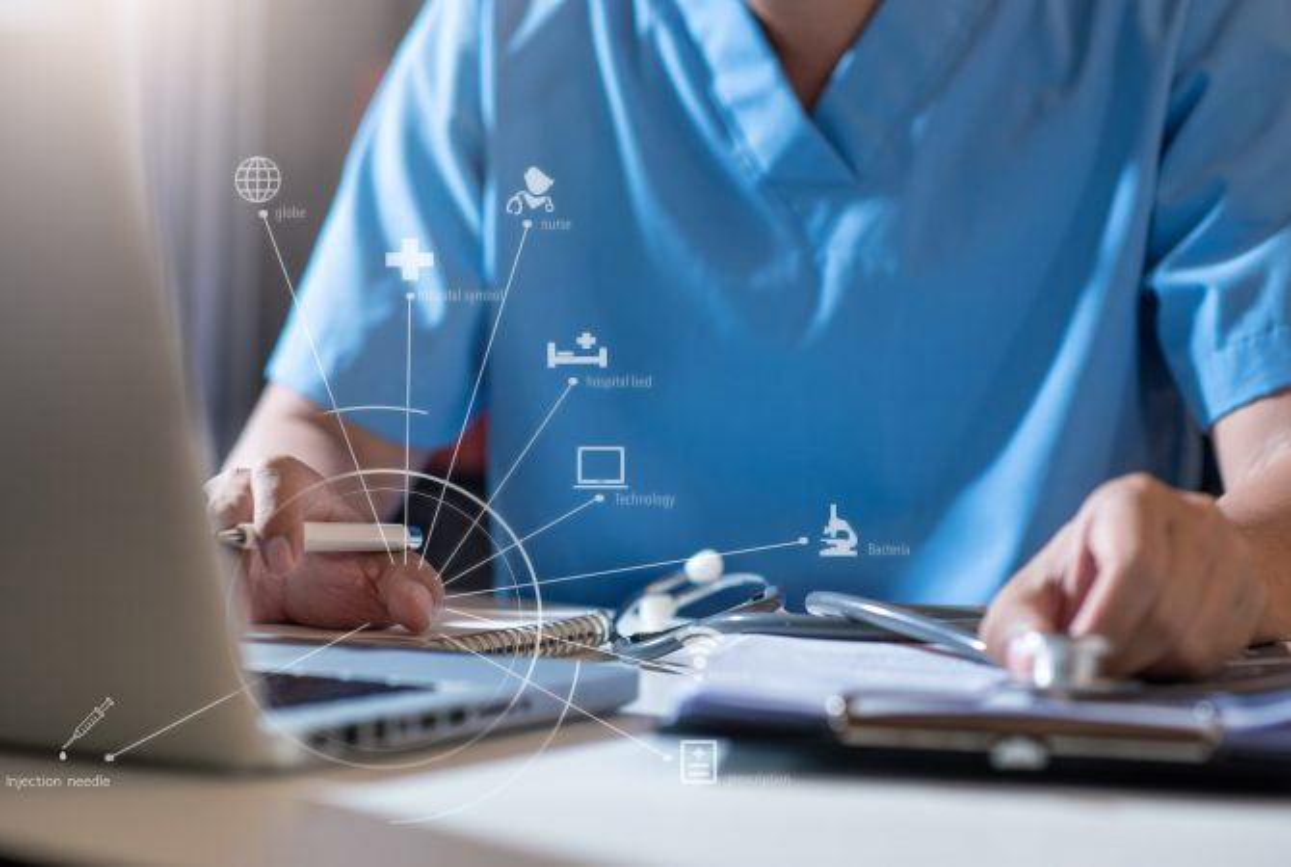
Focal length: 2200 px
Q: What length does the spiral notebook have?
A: 20 centimetres
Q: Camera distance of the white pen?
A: 122 centimetres
